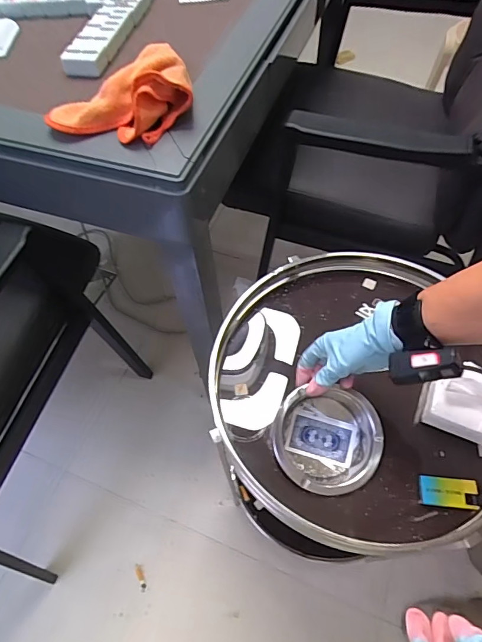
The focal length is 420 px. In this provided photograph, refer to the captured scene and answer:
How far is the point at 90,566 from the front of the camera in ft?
3.11

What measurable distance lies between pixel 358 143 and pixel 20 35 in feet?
1.95

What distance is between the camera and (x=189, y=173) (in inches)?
19.79

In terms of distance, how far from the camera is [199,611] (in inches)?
35.69

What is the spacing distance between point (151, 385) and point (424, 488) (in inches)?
31.79

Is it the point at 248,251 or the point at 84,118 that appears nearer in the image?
the point at 84,118

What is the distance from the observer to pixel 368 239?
89.5 cm

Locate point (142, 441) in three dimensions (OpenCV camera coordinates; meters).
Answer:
(-0.263, 0.322, 1.128)

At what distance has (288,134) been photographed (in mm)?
708

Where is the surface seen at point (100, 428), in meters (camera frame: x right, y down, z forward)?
(-0.382, 0.292, 1.143)

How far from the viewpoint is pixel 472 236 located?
0.84m

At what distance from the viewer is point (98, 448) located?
111.7 centimetres

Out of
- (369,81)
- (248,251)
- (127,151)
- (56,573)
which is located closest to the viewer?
(127,151)

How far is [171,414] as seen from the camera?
3.791 feet

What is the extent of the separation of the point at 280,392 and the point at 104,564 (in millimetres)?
1383

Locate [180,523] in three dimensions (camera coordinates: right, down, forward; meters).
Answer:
(-0.143, 0.479, 0.999)

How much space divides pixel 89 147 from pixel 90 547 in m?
0.88

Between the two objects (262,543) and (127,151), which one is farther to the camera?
(262,543)

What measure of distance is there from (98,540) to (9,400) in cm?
45.2

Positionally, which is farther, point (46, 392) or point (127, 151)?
point (46, 392)

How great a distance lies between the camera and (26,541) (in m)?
1.12

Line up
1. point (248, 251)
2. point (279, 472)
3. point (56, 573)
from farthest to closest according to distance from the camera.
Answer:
point (248, 251)
point (56, 573)
point (279, 472)

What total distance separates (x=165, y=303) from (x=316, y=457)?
2.659ft
